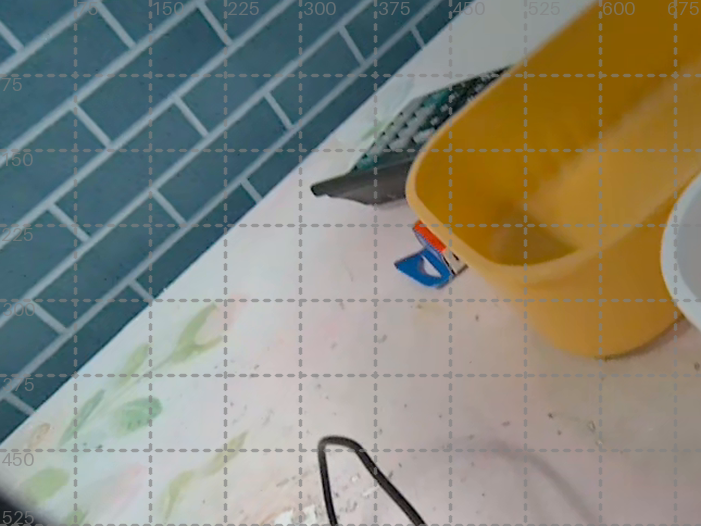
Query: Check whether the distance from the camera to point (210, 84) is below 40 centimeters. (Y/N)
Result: N
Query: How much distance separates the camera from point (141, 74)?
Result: approximately 66.7 centimeters
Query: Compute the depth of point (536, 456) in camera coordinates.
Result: approximately 28.7 centimeters
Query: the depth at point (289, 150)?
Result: approximately 72.9 centimeters
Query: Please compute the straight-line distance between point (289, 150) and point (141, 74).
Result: approximately 13.2 centimeters
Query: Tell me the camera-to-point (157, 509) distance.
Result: approximately 43.3 centimeters
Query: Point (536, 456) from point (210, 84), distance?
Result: approximately 49.1 centimeters
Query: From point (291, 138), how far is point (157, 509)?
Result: approximately 37.9 centimeters
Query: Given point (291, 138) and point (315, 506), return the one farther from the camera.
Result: point (291, 138)
